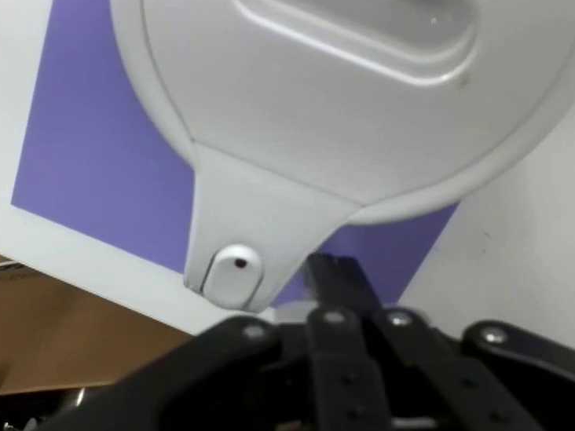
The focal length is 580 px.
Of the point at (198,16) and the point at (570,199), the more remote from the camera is the point at (570,199).
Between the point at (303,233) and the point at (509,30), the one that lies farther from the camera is the point at (303,233).
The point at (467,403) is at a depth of 0.09 m.
